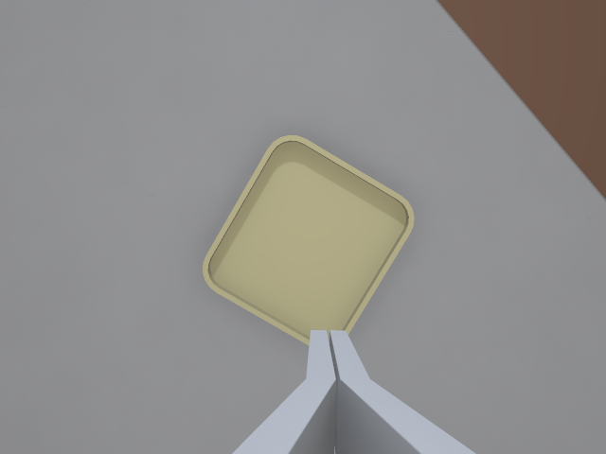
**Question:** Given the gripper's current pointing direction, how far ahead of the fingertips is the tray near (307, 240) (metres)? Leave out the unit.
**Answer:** 0.184

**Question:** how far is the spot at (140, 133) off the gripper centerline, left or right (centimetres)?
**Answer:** left 10.7

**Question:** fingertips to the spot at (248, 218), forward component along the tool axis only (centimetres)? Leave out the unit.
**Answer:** 18.5

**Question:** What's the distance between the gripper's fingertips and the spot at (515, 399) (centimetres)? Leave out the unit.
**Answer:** 25.0

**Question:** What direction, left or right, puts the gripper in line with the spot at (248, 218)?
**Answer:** left

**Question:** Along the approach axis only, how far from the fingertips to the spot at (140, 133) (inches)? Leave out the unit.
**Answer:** 7.6

